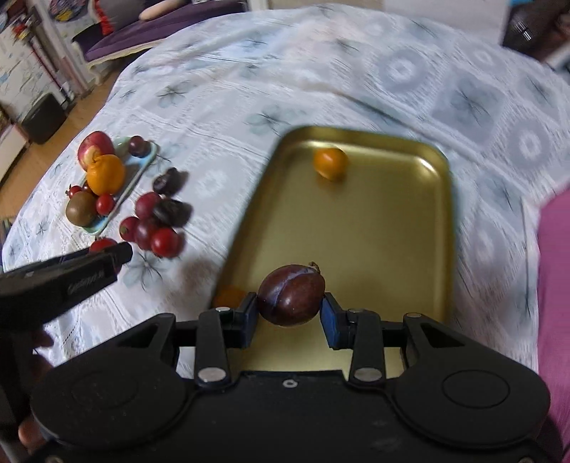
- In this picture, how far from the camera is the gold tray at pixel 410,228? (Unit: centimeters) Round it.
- 27cm
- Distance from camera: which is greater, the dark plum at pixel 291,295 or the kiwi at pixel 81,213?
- The kiwi
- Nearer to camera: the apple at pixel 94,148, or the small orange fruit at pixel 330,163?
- The small orange fruit
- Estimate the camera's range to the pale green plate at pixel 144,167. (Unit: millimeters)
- 382mm
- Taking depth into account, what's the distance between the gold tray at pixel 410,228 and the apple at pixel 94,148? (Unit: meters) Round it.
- 0.49m
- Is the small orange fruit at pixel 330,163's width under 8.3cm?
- Yes
